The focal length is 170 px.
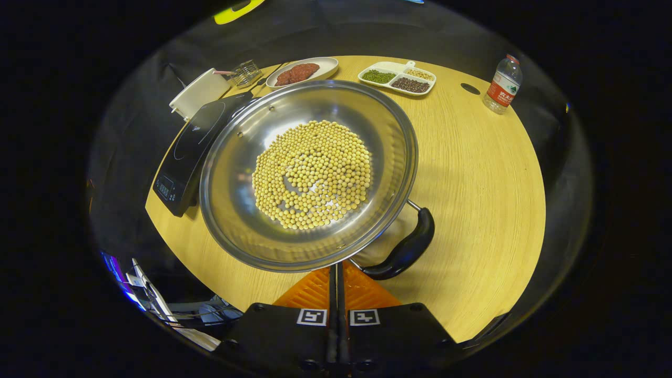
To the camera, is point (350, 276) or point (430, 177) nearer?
point (350, 276)

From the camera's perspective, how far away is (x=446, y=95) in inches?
9.91

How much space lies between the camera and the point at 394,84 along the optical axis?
10.60 inches

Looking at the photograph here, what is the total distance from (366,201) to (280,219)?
0.106 m

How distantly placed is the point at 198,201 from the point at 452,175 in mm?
467

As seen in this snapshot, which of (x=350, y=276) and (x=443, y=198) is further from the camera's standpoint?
(x=443, y=198)

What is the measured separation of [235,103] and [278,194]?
0.299 m

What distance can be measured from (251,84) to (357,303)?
668 mm

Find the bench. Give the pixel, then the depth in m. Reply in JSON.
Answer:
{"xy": [472, 183], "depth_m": 0.187}

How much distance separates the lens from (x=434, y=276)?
0.156 m

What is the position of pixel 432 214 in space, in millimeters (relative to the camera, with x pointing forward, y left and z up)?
(187, -122, -36)

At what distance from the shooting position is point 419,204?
19.5cm

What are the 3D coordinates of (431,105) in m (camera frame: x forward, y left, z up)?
(0.249, -0.182, 0.183)

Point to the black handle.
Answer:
(406, 249)

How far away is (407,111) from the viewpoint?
0.832ft

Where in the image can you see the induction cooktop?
(193, 141)

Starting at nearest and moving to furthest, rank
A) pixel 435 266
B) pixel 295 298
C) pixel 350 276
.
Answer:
pixel 295 298 < pixel 350 276 < pixel 435 266

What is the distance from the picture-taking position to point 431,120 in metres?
0.237

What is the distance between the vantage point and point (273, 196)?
0.208m

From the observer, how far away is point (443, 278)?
0.496 feet
